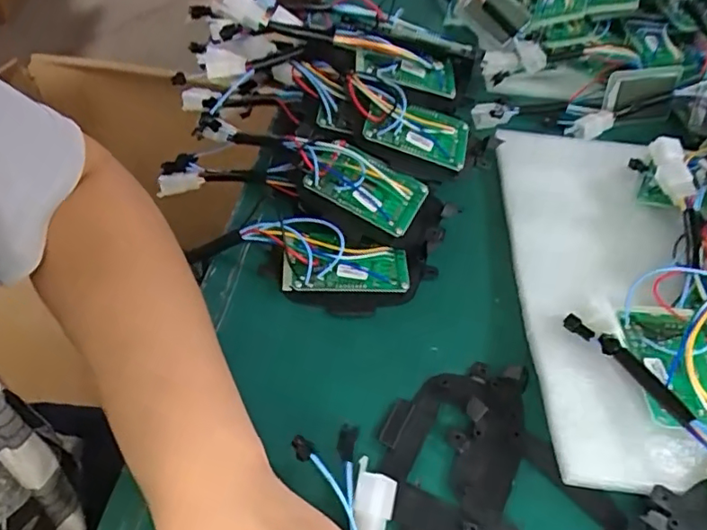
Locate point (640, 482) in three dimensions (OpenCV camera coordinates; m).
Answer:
(0.138, 0.105, 0.274)

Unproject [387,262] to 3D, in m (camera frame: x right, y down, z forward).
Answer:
(0.023, -0.001, 0.376)

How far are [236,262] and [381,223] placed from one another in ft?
0.328

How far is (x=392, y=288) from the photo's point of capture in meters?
0.370

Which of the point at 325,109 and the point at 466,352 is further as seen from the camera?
the point at 325,109

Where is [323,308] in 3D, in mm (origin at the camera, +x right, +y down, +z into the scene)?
(-19, 28, 364)

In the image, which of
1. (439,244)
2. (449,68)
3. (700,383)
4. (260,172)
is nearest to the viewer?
(700,383)

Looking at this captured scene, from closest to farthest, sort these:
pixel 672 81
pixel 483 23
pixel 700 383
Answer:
pixel 700 383 → pixel 672 81 → pixel 483 23

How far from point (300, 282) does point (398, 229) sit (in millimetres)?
73

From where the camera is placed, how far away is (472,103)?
19.48 inches

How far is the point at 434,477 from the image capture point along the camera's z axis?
11.59 inches

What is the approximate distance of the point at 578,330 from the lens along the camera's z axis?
1.109ft

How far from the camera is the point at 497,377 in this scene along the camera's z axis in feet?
1.088

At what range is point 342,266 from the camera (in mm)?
371

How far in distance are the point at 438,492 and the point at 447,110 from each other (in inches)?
11.38

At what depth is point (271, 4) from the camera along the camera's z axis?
470 mm

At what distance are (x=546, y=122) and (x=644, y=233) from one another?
14.6cm

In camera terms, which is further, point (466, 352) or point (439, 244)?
point (439, 244)

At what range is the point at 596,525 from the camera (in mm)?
286

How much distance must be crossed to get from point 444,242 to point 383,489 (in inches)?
6.86

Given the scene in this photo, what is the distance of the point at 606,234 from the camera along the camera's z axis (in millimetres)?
414

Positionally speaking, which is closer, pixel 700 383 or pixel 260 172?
pixel 700 383

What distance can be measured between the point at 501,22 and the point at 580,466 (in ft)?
1.439
